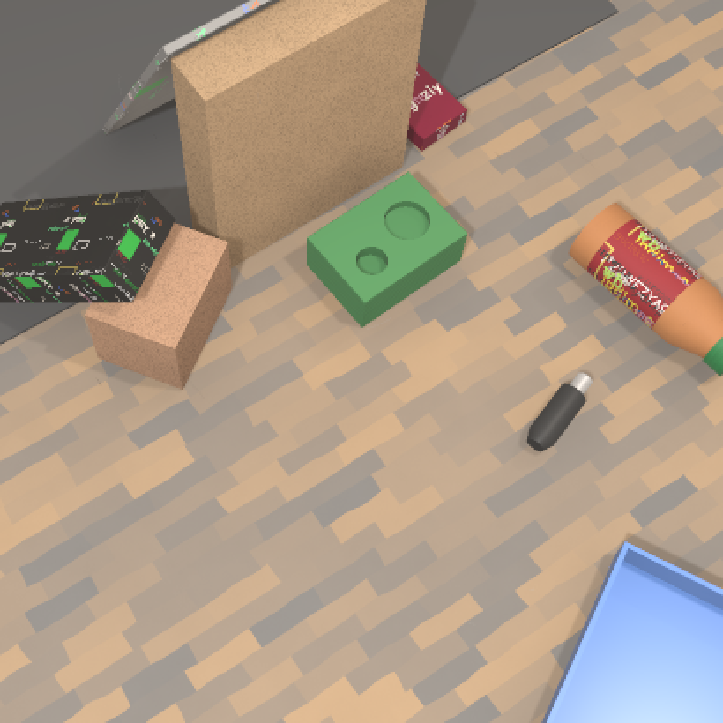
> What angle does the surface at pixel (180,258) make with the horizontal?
0 degrees
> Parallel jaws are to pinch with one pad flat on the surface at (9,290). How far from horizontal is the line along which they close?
0 degrees
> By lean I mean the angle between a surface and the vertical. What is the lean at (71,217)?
55 degrees
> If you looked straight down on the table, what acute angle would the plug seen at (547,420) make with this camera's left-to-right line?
53 degrees
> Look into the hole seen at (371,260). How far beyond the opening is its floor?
0.4 inches
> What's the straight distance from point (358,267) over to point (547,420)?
5.6 inches
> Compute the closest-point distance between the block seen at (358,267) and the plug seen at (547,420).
4.0 inches
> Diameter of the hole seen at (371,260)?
0.7 inches
